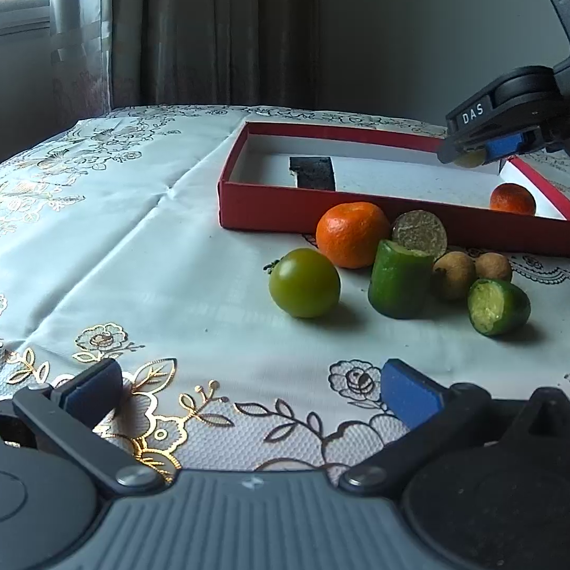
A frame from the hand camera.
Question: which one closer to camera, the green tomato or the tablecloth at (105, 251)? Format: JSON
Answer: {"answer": "green tomato"}

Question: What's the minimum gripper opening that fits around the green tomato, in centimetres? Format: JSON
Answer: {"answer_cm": 3.4}

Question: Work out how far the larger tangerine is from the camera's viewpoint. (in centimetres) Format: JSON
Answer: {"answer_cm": 22.1}

